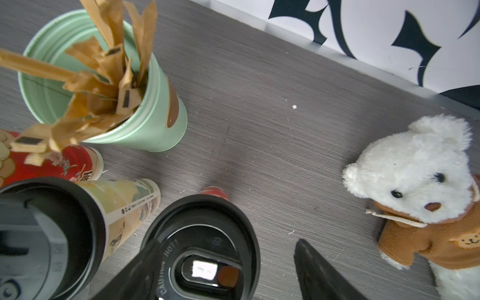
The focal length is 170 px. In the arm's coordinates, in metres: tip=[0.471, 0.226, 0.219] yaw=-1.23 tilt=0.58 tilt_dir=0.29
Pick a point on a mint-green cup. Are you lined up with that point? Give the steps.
Mint-green cup: pixel (144, 132)
Where the gripper would land: (231, 236)
Error right in the image ≈ -0.086 m
Error up in the image ≈ 0.075 m
Image right, in the arm's axes = (cos(yaw), sin(yaw)) = (cos(-1.23), sin(-1.23)) = (0.334, -0.942)
Image up, in the arm's axes = (-sin(yaw), cos(yaw)) = (0.942, 0.334)
Move = error right * image right + error up * image up = -0.086 * (0.334, -0.942) + 0.075 * (0.942, 0.334) = (0.042, 0.106) m
New position = tip + move = (0.471, 0.226) + (0.042, 0.106) = (0.513, 0.332) m
Length of the move = sqrt(0.042^2 + 0.106^2) = 0.114 m
Lined up (within 0.02 m)? 0.114 >= 0.02, so no
